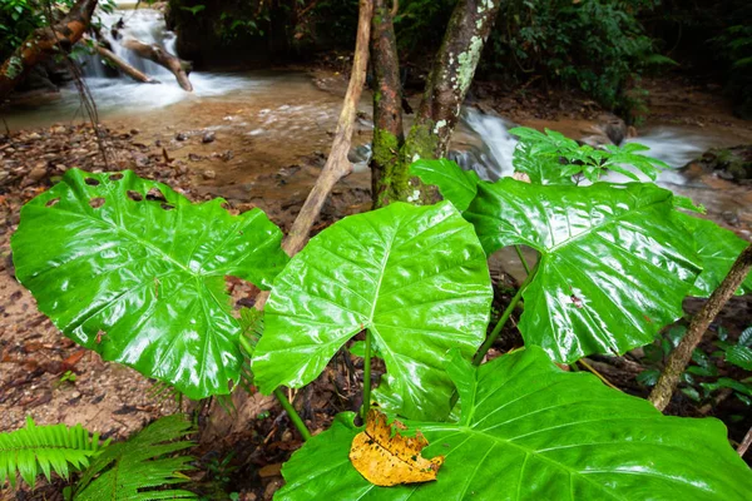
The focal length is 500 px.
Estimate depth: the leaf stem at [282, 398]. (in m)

0.847 m

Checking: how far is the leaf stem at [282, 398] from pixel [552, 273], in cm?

50.1 cm

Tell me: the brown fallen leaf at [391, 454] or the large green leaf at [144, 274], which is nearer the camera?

the brown fallen leaf

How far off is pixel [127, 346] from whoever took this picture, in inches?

29.9 in

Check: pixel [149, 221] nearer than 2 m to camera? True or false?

true

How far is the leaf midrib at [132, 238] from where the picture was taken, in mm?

881 mm

